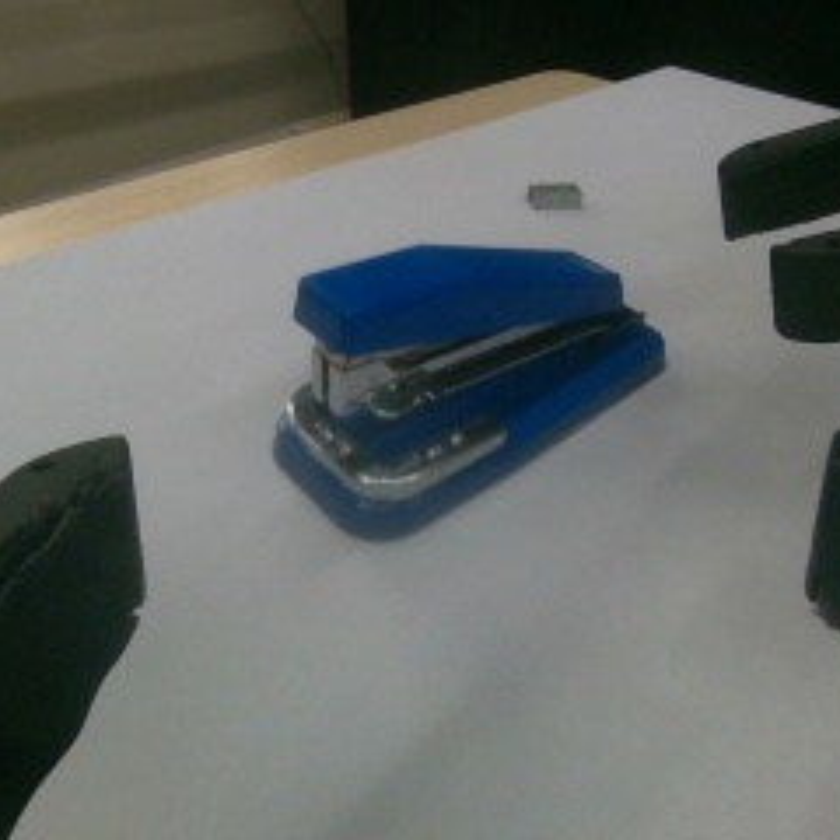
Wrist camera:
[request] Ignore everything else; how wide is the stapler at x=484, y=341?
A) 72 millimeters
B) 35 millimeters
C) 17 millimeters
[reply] A
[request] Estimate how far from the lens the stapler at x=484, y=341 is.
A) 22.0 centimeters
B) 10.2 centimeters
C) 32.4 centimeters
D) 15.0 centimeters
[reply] A
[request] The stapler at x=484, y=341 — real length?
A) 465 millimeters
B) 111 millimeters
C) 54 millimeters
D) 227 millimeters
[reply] B
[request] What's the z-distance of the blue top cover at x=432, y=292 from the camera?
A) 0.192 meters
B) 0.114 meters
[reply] A
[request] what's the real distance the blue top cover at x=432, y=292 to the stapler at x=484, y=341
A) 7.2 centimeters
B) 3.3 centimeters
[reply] B
